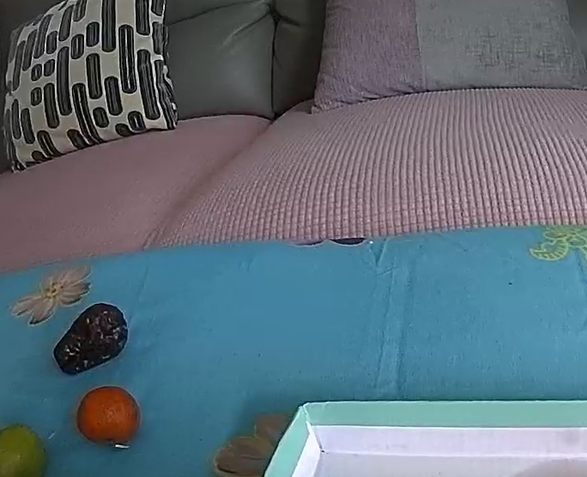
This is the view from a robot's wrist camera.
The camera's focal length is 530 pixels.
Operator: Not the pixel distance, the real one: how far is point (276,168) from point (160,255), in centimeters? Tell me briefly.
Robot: The real-world distance between point (276,168) and point (160,255) is approximately 18.9 cm.
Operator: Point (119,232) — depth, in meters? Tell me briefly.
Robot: From the lens, point (119,232) is about 0.594 m away.
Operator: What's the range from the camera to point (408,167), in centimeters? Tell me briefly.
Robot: Seen from the camera, point (408,167) lies at a depth of 49.4 cm.
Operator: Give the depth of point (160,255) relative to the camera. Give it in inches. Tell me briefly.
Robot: The distance from the camera to point (160,255) is 17.4 in.
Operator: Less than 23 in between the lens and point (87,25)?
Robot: no
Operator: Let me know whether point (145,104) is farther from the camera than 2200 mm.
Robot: no
